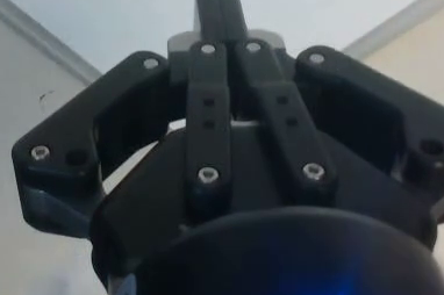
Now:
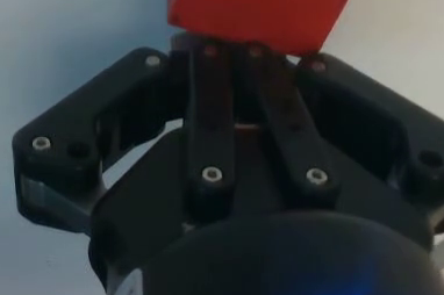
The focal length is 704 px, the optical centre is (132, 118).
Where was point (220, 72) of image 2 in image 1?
moved
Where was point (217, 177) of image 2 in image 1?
moved
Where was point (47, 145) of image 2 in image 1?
moved
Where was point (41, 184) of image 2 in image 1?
moved
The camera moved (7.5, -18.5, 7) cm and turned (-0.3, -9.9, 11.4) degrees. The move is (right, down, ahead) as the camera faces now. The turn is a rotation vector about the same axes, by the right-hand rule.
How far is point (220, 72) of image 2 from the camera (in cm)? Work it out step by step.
Match in image 1: it moved, so can't triangulate
Estimated depth ≈ 18.3 cm
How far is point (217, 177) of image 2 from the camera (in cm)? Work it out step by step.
Match in image 1: it moved, so can't triangulate
Estimated depth ≈ 14.1 cm
